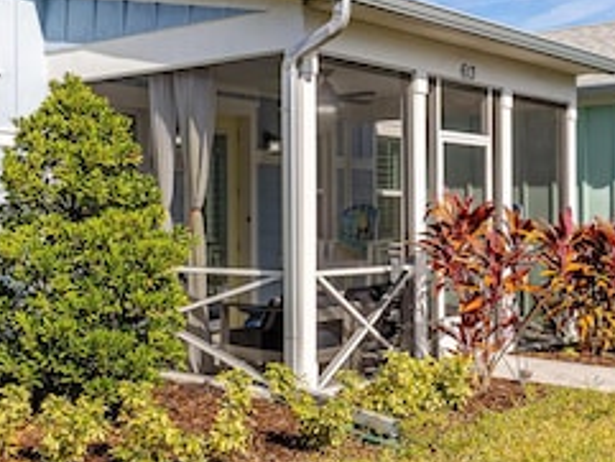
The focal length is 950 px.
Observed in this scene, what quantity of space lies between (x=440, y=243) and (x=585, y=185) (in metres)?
4.89

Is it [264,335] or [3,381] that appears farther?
[264,335]

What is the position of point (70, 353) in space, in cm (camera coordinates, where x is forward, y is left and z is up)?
(613, 156, -80)

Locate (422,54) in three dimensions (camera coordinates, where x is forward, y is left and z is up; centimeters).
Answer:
(810, -95, 150)

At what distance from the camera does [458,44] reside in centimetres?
856

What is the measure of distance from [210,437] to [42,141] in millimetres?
2462

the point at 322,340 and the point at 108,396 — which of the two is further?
the point at 322,340

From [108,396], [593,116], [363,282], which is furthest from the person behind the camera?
[593,116]

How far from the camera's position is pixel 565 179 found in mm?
10579

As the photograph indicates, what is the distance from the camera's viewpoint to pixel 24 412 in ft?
19.2

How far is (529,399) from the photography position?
758cm

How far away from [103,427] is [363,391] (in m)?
1.96

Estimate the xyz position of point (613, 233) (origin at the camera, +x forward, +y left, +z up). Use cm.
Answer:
(997, -305, -1)

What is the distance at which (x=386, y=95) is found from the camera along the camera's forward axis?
9571 millimetres

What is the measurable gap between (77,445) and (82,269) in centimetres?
142

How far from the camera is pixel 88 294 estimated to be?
6.18 meters

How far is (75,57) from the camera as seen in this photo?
7789 mm

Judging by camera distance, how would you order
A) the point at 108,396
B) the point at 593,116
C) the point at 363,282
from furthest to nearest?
the point at 593,116
the point at 363,282
the point at 108,396

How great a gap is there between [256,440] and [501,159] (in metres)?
4.53

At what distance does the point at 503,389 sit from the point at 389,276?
1.31 metres

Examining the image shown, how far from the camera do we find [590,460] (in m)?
5.80

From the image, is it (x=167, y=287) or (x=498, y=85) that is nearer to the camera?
(x=167, y=287)

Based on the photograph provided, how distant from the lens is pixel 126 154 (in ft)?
22.0
